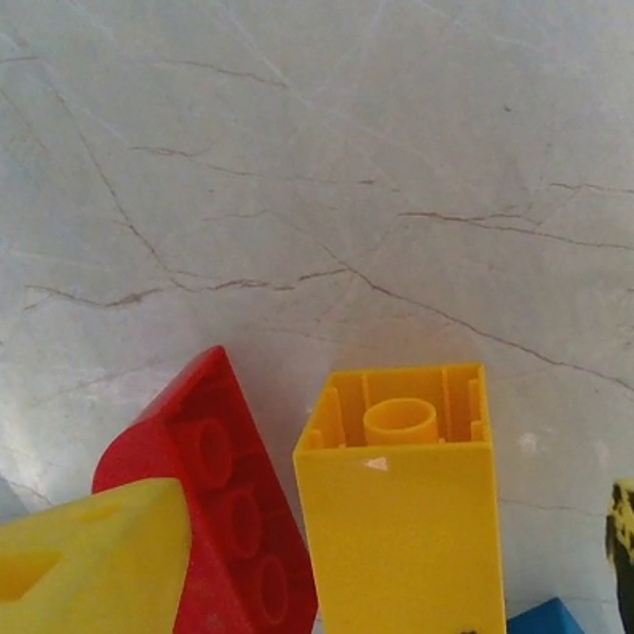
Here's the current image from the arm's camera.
Q: Sweeping a vertical line from the image's left edge toward its right, would it reach the red brick seen at (227, 505) before the yellow brick seen at (403, 529)?
A: Yes.
Q: If this photo were rotated 90 degrees clockwise, would the yellow brick seen at (403, 529) be below or above the red brick seen at (227, 505)?
A: Below.
